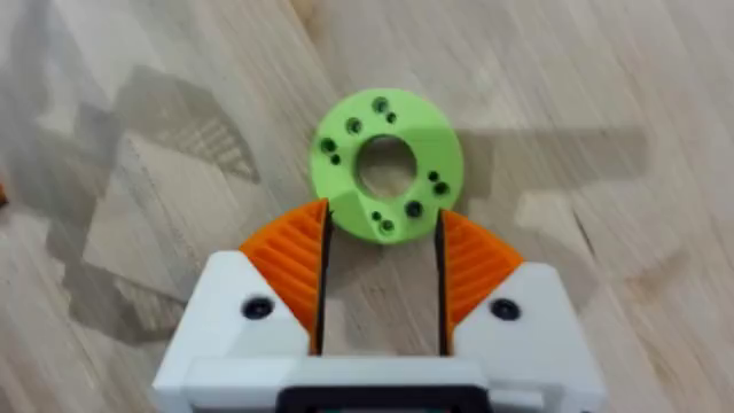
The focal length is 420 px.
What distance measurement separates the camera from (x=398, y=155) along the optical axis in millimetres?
259

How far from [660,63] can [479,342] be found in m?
0.22

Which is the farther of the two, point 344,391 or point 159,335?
point 159,335

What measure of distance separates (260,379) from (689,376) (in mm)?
267

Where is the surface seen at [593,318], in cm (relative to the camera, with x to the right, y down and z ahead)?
(13.4, 7.2, 25.4)

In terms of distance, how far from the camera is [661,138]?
24.4 cm

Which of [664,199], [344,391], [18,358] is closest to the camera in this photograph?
[344,391]

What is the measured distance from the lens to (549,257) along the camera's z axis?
25.5cm

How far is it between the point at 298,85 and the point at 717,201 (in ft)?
0.85

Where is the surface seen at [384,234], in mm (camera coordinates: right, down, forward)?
(8, 20, 246)

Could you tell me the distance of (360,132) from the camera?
244 millimetres

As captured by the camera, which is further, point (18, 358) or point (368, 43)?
point (18, 358)

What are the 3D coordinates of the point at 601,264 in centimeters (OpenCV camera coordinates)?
(13.8, 3.8, 25.2)

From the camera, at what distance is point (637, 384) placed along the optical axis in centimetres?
25.4

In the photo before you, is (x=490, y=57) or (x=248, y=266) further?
(x=490, y=57)

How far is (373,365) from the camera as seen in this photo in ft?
0.35

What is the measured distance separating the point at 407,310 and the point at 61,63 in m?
0.28

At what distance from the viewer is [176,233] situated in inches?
11.09

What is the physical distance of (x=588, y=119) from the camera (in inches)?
9.77

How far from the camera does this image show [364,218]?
0.25 meters

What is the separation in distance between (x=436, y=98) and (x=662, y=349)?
203mm

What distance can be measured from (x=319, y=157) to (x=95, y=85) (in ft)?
0.55

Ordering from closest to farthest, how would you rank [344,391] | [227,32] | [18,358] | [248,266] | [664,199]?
[344,391] < [248,266] < [664,199] < [227,32] < [18,358]
